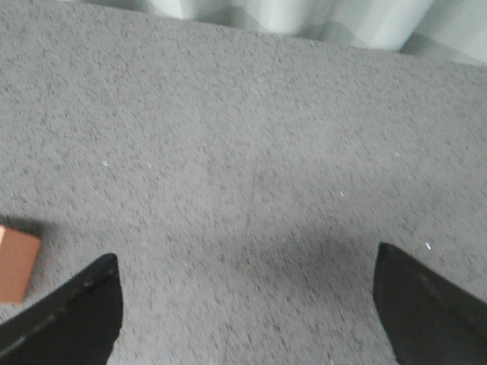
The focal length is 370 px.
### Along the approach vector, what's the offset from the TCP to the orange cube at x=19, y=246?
Roughly 177 millimetres ahead of the tips.

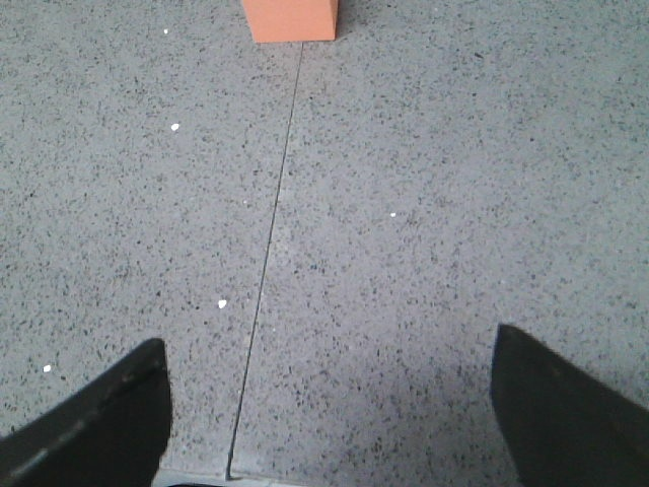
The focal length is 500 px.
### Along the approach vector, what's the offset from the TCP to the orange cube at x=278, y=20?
Roughly 283 millimetres ahead of the tips.

